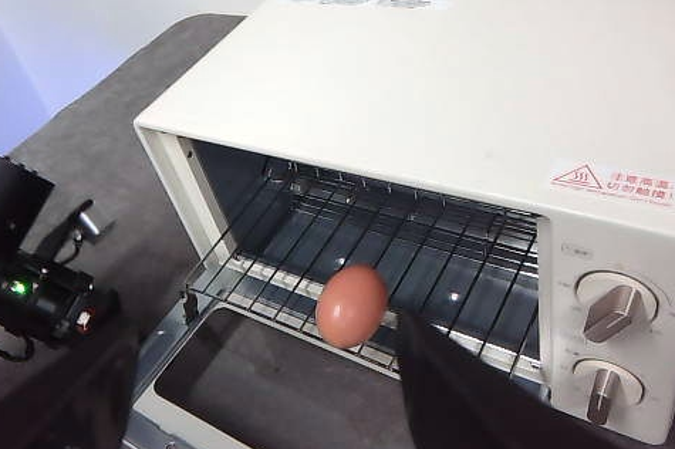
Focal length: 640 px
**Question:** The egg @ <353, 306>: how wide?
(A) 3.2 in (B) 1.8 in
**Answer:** B

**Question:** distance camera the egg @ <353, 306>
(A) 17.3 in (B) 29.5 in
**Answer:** A

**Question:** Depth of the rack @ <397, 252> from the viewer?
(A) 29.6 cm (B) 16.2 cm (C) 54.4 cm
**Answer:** C

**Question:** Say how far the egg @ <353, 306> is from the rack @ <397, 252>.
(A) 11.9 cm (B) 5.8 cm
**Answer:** A

